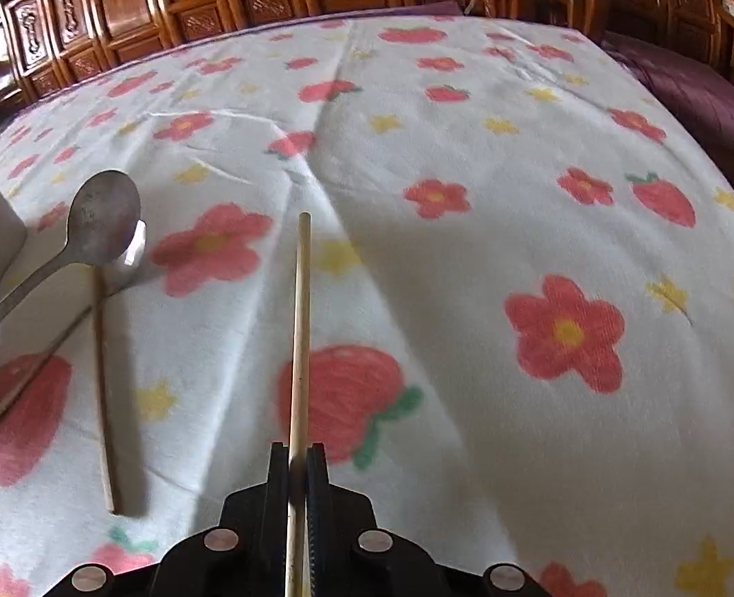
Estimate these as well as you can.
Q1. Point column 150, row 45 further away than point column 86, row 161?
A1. Yes

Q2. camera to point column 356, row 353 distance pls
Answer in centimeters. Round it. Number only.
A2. 16

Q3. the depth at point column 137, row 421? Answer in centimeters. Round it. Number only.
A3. 15

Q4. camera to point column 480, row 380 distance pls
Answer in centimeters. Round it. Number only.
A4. 15

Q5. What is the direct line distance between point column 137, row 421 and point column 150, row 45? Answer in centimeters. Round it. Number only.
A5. 139

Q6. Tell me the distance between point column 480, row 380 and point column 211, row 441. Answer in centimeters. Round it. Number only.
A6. 10

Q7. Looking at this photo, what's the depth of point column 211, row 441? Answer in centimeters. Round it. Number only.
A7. 14

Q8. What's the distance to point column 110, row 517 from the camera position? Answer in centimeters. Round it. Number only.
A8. 12

